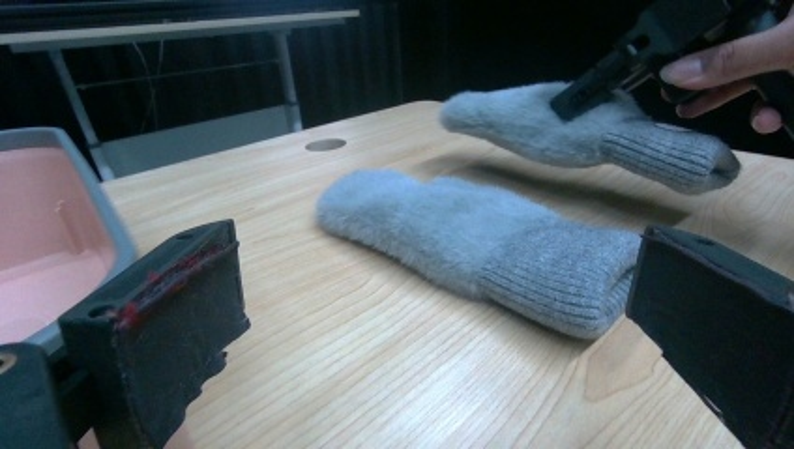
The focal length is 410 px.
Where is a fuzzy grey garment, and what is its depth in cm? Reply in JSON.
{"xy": [682, 158], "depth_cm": 23.6}
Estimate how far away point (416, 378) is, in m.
0.174
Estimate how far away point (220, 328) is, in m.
0.078
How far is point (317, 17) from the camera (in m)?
1.444
